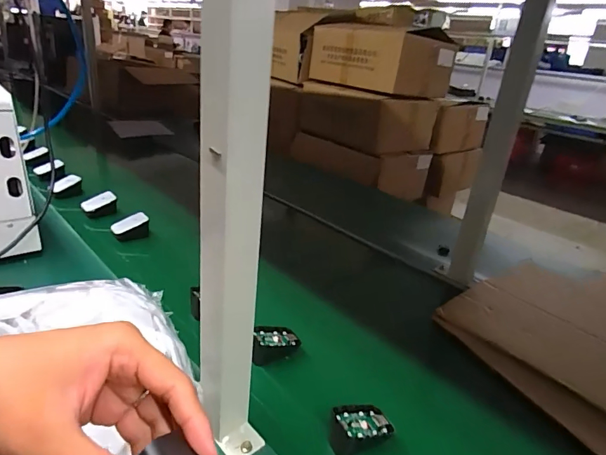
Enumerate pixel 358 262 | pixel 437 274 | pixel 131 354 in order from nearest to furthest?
pixel 131 354 → pixel 437 274 → pixel 358 262

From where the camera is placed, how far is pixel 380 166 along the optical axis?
1598 millimetres

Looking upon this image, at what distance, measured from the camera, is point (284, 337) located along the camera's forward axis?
56.4cm

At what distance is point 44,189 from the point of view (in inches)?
42.29

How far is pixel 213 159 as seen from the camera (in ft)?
1.036

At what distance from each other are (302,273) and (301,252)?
2.13 inches

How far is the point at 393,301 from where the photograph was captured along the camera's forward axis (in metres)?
0.824

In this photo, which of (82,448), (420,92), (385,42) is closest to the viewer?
(82,448)

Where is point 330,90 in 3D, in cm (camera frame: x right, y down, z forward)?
(11.8, -57.4, 171.6)

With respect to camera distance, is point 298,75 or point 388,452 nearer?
point 388,452

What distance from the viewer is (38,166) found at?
3.572 feet

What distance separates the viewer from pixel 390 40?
1482mm

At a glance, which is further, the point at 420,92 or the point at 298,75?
the point at 298,75

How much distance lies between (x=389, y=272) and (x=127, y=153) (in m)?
1.393

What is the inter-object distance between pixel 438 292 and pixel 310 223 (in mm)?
359

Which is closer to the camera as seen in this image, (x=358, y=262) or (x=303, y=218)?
(x=358, y=262)

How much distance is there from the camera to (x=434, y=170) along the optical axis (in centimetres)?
189.5

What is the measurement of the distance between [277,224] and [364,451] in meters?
0.651

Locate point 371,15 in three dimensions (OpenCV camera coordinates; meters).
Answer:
(0.317, -0.979, 1.892)

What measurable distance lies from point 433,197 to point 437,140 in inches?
10.64

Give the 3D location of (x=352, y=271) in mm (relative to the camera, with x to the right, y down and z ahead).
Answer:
(110, 96, 904)

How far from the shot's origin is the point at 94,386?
8.68 inches
